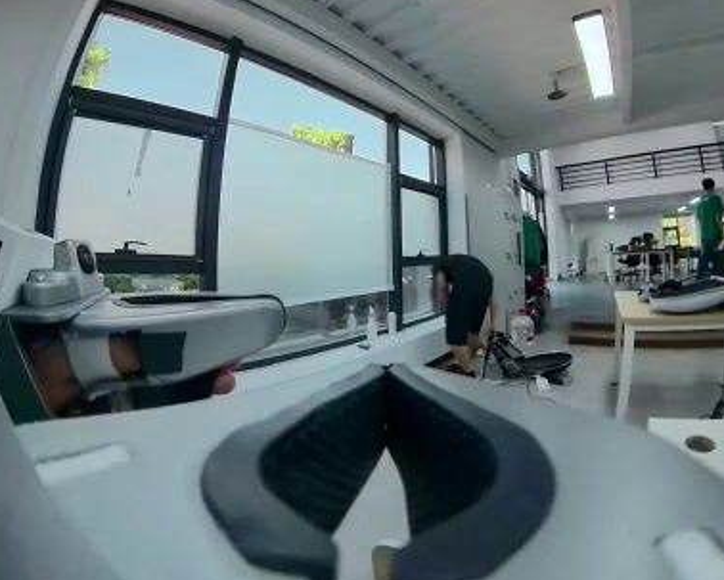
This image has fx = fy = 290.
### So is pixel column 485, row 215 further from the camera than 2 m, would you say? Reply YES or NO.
YES

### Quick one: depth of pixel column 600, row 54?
I'd estimate 1.2 m.

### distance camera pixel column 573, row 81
Close to 2.0 m.

